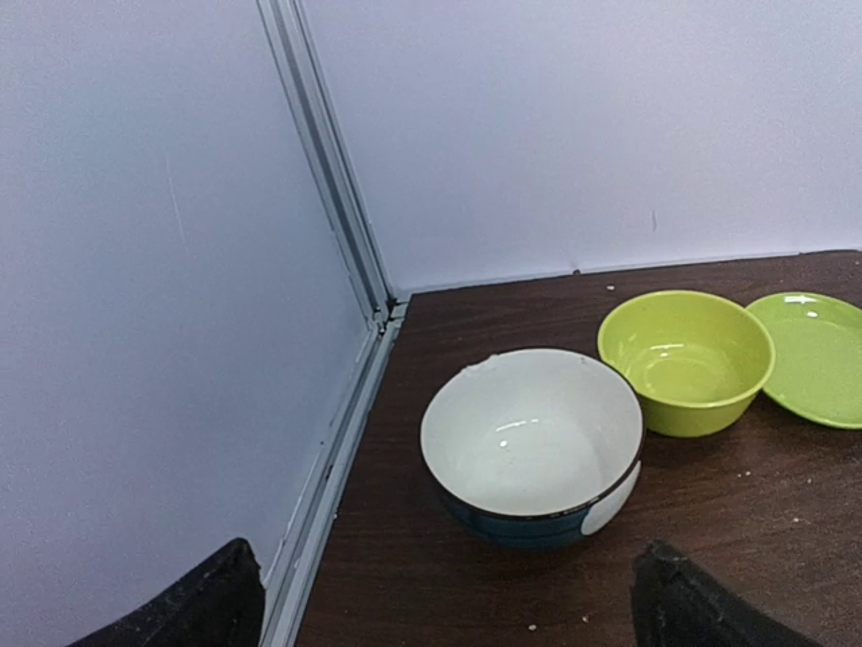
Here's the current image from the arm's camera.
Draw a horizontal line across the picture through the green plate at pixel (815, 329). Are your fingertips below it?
yes

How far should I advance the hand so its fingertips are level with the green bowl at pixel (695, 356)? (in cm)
19.5 centimetres

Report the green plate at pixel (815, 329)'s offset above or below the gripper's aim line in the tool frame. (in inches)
down 1.0 inches

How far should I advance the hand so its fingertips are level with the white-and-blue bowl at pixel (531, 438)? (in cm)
14.6 centimetres

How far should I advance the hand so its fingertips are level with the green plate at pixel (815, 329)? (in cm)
20.5 centimetres

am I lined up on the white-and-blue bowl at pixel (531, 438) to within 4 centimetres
no

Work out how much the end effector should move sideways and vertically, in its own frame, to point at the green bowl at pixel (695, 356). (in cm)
right 17.7 centimetres and down 4.4 centimetres

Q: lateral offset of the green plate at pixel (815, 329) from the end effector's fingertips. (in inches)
right 12.1 inches

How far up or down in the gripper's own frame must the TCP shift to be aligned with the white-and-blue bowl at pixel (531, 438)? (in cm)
down 7.2 centimetres

